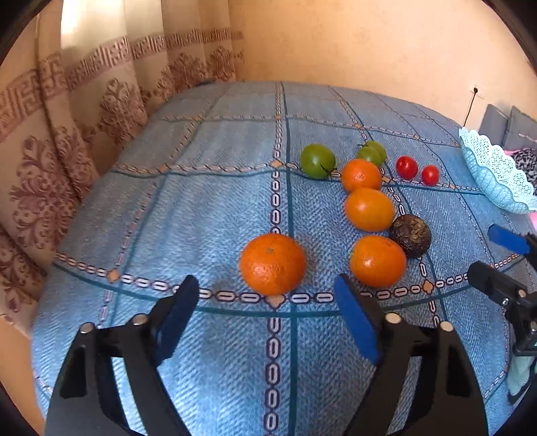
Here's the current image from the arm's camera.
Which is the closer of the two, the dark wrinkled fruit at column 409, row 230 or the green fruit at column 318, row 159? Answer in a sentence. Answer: Of the dark wrinkled fruit at column 409, row 230 and the green fruit at column 318, row 159, the lower depth value goes to the dark wrinkled fruit.
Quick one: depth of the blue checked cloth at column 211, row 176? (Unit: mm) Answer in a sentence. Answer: Along the camera's viewing axis, the blue checked cloth at column 211, row 176 is 199 millimetres out.
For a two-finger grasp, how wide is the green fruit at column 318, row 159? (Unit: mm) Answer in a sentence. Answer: In reality, the green fruit at column 318, row 159 is 34 millimetres wide.
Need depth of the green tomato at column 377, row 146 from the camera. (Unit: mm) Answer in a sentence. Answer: The green tomato at column 377, row 146 appears at a camera distance of 208 millimetres.
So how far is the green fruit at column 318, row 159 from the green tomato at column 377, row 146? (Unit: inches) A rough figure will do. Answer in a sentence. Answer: Going straight from the green fruit at column 318, row 159 to the green tomato at column 377, row 146 covers 4 inches.
